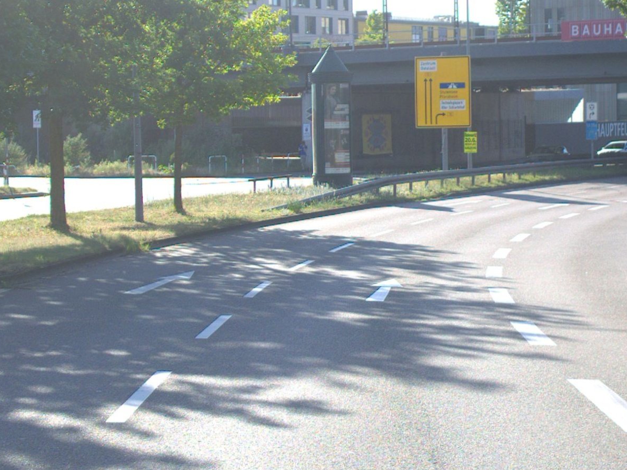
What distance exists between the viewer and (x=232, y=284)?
25381 millimetres

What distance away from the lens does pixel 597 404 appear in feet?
42.2

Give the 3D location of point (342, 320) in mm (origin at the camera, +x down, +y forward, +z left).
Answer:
(945, 20088, -328)

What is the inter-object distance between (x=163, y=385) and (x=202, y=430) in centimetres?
240

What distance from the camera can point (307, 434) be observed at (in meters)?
11.2

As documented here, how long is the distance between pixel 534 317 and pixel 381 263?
36.0ft

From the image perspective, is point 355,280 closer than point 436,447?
No

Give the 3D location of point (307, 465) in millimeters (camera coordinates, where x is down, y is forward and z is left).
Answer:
(1253, 9895, 31)

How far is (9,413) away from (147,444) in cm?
159

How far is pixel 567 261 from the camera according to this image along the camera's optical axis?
33.4m

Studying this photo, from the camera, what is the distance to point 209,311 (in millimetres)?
20855

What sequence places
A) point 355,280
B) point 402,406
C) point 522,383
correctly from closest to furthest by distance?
point 402,406
point 522,383
point 355,280

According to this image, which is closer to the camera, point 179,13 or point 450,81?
point 179,13

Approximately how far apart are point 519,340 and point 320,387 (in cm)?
472

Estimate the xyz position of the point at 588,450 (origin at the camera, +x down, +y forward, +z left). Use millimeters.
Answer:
(1266, 10643, -1623)

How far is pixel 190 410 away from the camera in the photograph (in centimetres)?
1218

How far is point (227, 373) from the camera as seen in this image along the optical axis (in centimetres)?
1452

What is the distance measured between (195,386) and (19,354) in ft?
8.60

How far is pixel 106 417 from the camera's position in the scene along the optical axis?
11.7 metres

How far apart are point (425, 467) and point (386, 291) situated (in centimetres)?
1492

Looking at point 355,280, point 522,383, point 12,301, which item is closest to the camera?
point 522,383

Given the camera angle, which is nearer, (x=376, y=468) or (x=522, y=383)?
(x=376, y=468)

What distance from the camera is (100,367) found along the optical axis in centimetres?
1476
